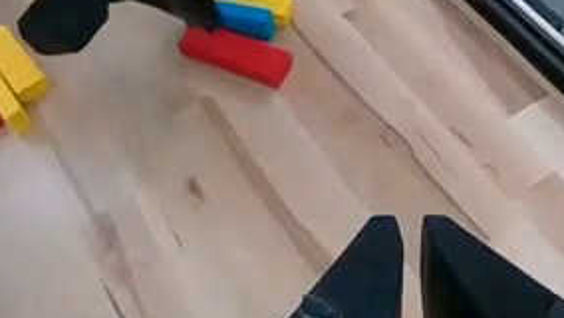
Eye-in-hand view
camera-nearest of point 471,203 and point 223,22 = point 471,203
